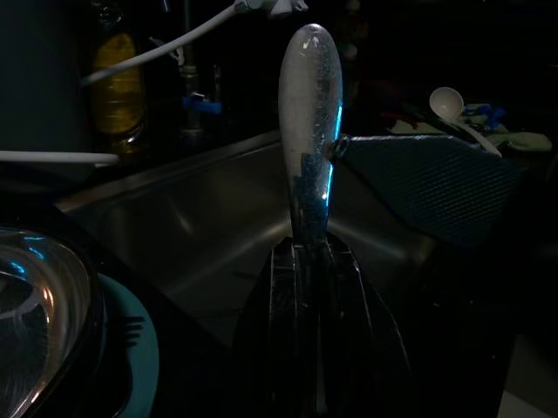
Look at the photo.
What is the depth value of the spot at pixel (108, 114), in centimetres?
48.3 centimetres from the camera.

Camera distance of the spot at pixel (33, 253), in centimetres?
19.7 centimetres from the camera.

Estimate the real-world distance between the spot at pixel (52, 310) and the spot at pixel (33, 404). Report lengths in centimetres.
5.9 centimetres or so.

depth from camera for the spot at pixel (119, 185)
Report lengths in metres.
About 0.457 metres.

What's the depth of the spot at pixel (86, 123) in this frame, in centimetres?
It's about 41.7 centimetres away.

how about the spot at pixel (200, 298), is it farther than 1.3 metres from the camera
No.

